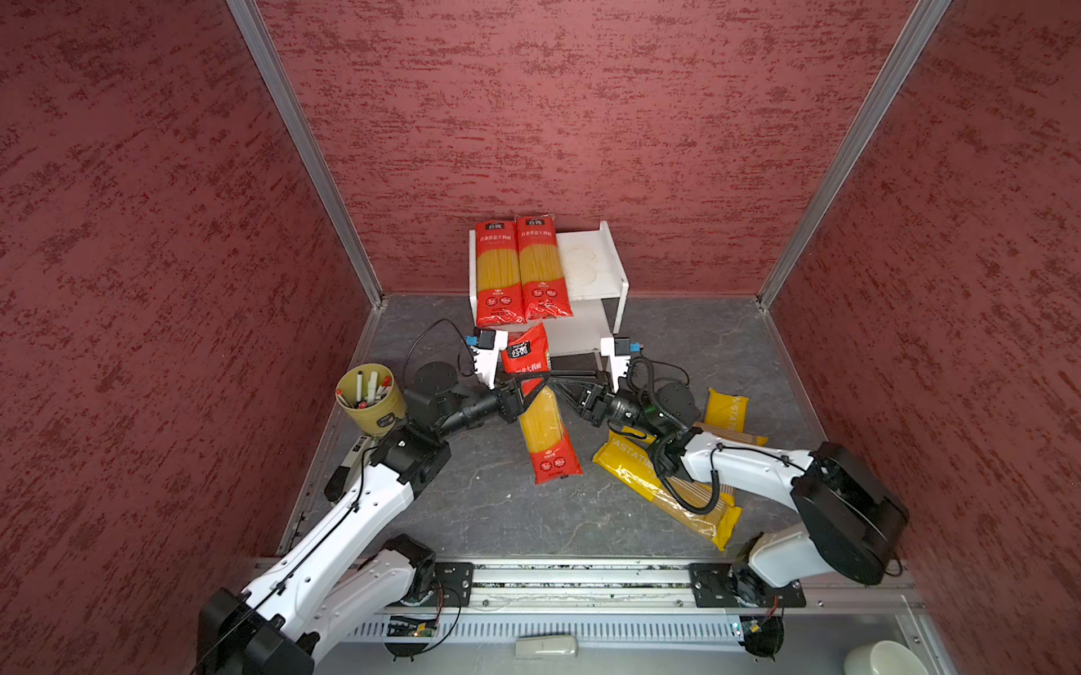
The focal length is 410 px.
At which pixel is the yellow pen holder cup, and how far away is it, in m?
(360, 387), 0.897 m
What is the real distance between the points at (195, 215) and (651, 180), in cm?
87.7
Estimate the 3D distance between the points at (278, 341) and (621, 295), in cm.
69.6
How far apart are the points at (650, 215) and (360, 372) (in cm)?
78.4
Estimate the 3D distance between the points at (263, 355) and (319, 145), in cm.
48.5
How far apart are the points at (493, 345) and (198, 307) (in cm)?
47.3
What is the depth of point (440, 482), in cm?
88.0
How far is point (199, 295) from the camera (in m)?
0.644
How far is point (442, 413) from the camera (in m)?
0.559
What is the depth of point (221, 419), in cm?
68.8
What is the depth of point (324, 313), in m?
1.000
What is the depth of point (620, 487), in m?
0.877
